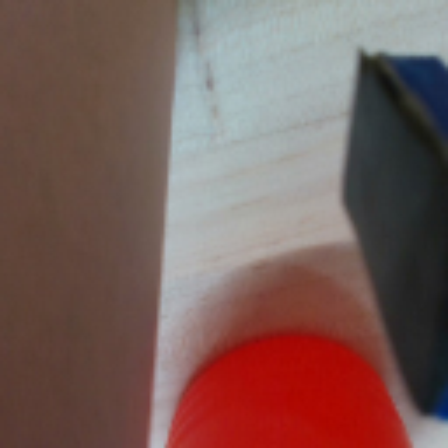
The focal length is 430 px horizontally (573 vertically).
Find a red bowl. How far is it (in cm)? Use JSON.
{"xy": [281, 400], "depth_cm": 13.6}
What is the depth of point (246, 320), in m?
0.151
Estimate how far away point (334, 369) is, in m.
0.145
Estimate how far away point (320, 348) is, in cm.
15.0
